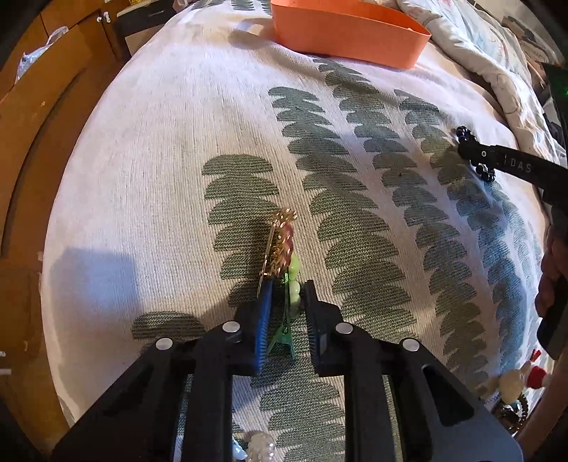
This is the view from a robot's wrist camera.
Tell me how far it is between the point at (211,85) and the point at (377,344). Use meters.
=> approximately 0.220 m
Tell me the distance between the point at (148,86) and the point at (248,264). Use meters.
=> approximately 0.211 m
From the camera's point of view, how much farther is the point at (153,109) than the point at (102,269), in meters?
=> approximately 0.042 m
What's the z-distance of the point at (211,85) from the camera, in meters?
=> approximately 0.158 m
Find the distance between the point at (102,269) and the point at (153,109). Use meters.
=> approximately 0.136 m
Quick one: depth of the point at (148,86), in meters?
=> approximately 0.157 m
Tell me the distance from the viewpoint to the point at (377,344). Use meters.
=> approximately 0.068 m
